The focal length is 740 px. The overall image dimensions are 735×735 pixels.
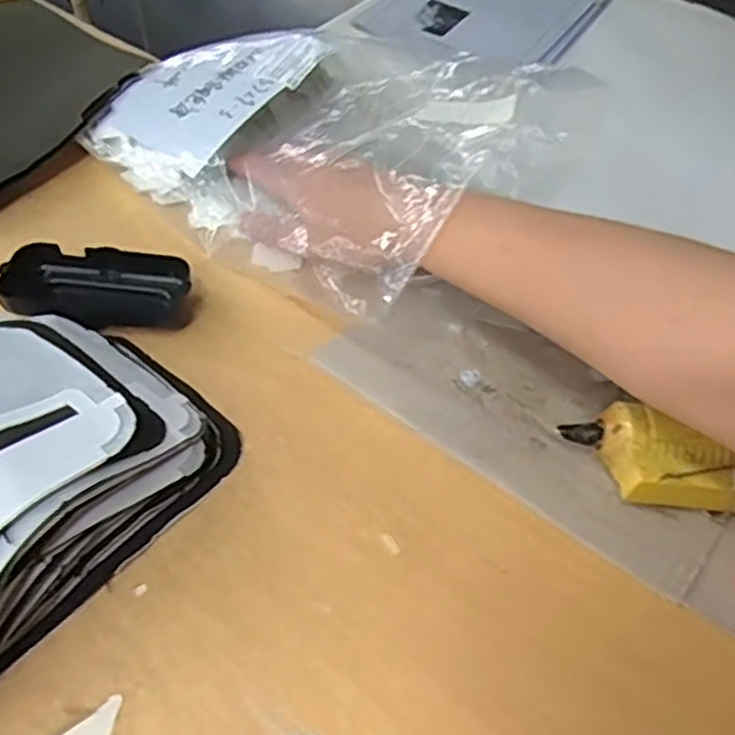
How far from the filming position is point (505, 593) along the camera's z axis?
36.4 centimetres

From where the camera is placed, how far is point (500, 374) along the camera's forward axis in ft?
1.460

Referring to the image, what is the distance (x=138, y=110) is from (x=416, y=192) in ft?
0.823

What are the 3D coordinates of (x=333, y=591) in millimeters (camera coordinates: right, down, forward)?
(-17, 109, 360)

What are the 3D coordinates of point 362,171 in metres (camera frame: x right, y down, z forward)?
(-0.003, -0.114, 0.428)

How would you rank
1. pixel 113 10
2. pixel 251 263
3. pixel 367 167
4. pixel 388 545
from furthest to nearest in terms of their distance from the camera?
pixel 113 10 > pixel 251 263 > pixel 367 167 > pixel 388 545

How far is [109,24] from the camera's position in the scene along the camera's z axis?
1.342 metres

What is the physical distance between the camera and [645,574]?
0.371 meters

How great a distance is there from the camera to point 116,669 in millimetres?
333

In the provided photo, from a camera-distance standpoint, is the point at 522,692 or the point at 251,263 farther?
the point at 251,263

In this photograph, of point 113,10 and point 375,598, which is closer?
point 375,598

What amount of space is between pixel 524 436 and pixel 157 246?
0.896 ft

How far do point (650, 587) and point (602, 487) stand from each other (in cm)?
5.6

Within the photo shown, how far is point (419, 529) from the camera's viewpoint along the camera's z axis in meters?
0.381

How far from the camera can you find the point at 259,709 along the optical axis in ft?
1.065

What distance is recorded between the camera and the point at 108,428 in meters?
0.332

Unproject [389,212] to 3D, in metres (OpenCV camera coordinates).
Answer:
(0.012, -0.086, 0.410)

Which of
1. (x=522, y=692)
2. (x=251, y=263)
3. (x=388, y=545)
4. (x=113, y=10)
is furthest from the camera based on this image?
(x=113, y=10)

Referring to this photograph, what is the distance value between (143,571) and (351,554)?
102 millimetres

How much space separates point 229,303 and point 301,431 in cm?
10.9

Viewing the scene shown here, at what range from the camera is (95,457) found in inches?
12.63

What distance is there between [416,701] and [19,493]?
0.194m

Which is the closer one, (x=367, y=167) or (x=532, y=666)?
(x=532, y=666)
